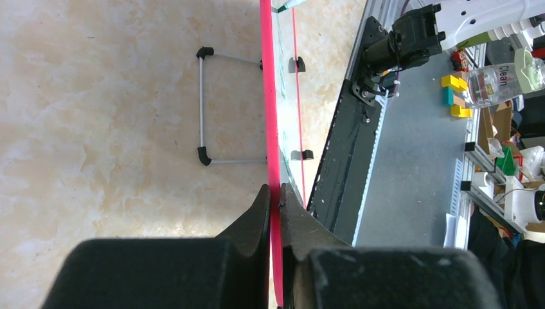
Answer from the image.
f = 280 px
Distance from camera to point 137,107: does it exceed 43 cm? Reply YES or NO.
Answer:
NO
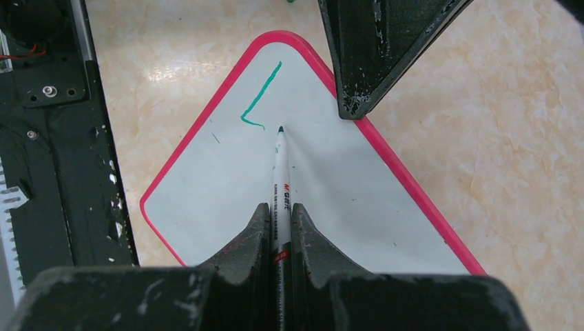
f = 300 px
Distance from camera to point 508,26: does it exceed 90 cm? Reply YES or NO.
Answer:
NO
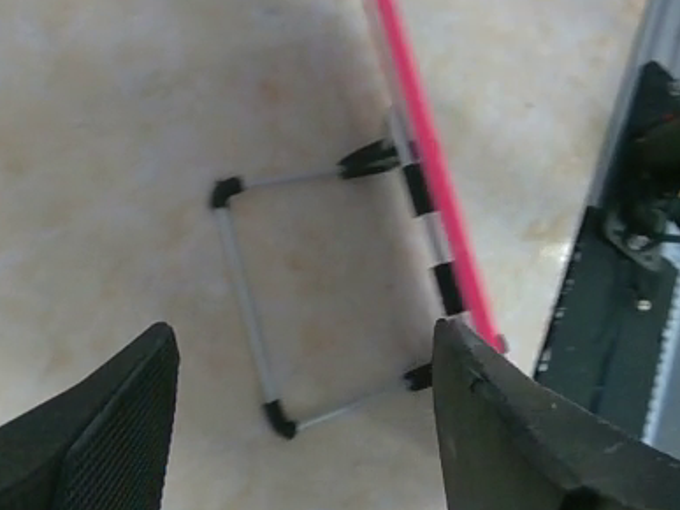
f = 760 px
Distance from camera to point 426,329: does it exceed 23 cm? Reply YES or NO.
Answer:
YES
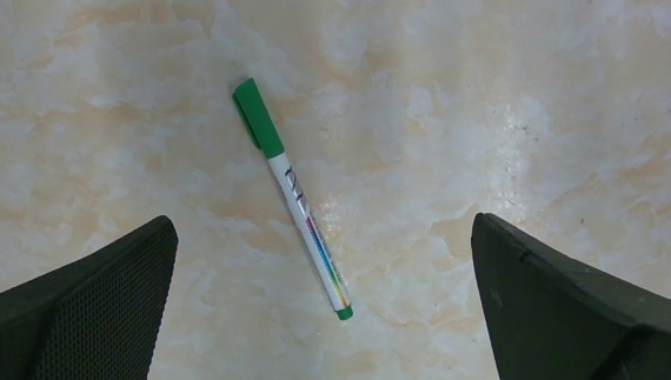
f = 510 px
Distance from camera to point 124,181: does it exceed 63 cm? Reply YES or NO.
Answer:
NO
